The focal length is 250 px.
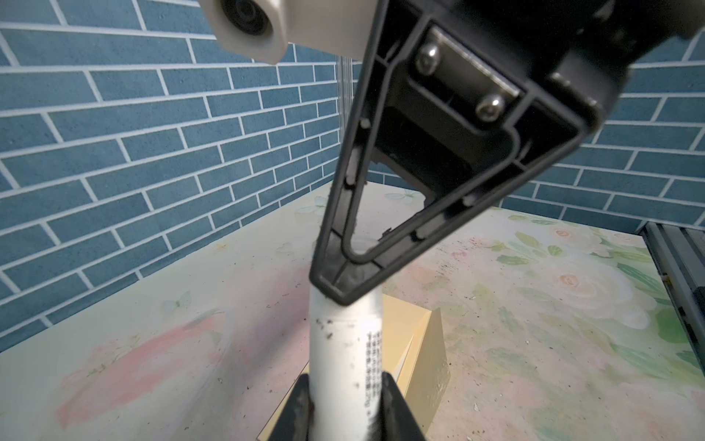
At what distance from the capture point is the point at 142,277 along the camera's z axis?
1.534 ft

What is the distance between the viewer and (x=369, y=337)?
0.078m

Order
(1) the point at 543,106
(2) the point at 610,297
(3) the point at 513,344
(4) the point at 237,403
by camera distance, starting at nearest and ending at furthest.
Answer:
(1) the point at 543,106, (4) the point at 237,403, (3) the point at 513,344, (2) the point at 610,297

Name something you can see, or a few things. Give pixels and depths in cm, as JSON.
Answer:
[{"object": "white tube", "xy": [345, 344], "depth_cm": 7.6}]

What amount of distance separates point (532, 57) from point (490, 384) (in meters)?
0.292

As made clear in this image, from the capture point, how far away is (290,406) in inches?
3.00

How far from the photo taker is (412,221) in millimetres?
79

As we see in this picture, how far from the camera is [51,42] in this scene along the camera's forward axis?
12.45 inches

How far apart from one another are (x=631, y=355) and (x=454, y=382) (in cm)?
21.2

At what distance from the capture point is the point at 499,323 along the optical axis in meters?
0.326

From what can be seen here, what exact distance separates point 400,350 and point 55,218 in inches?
20.30

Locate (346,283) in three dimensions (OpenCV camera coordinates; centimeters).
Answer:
(0.1, 1.2, 7.6)

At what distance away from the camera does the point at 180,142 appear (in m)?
0.456

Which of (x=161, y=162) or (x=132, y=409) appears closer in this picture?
(x=132, y=409)

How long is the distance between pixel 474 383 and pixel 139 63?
62.1cm

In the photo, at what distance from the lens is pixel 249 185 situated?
593 millimetres

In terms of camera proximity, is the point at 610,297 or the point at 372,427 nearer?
the point at 372,427

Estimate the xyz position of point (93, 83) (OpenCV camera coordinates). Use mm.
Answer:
(-355, -212, 353)
